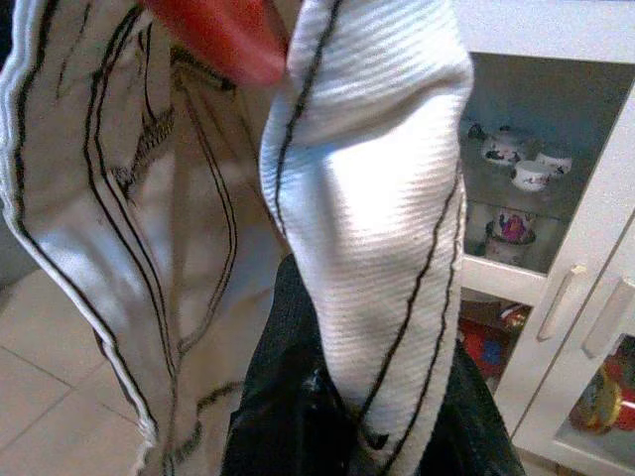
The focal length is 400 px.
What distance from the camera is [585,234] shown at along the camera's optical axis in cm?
53.9

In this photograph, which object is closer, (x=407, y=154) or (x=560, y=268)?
(x=407, y=154)

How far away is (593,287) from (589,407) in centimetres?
35.0

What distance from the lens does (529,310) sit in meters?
0.645

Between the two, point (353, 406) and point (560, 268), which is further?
point (560, 268)

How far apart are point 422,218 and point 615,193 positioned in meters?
0.574

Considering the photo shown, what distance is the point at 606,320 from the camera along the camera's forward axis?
59.2cm

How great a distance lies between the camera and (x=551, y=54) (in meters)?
0.455

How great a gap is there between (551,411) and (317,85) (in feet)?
2.874

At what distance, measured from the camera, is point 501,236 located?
74.0 cm

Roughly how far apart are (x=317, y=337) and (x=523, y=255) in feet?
2.443

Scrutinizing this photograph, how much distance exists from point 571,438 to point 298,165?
97.6cm

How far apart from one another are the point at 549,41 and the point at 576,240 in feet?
0.875

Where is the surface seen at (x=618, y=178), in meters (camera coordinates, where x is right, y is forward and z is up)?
(0.374, 0.487, 0.069)

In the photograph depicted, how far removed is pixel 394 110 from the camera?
5.5 cm

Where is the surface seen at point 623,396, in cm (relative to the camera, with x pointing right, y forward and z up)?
(56.1, 72.1, -29.5)

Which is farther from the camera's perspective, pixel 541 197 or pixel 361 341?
pixel 541 197

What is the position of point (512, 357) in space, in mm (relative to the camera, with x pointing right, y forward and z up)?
(346, 696, -217)

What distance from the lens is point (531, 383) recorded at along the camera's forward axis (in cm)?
71.6

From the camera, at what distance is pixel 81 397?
96.7cm

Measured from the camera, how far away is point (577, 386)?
0.676 meters
